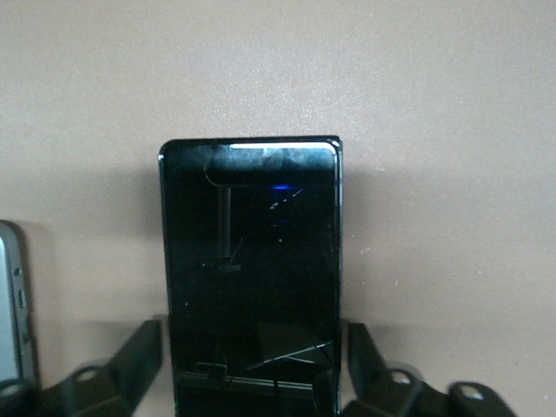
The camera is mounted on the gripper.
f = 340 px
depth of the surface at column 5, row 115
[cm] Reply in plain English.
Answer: In camera coordinates, the surface at column 5, row 115 has a depth of 13.9 cm.
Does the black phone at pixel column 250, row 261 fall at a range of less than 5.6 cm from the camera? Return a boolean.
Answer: False
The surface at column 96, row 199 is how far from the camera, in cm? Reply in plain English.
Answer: The surface at column 96, row 199 is at a depth of 14.4 cm.
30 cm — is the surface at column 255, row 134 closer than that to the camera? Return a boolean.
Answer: True
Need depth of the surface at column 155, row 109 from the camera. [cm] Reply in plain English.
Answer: In camera coordinates, the surface at column 155, row 109 has a depth of 13.8 cm.
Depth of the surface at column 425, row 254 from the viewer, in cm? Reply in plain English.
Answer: Measured from the camera, the surface at column 425, row 254 is 14.3 cm away.
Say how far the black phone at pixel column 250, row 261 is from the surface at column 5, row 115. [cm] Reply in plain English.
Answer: The real-world distance between the black phone at pixel column 250, row 261 and the surface at column 5, row 115 is approximately 11.9 cm.
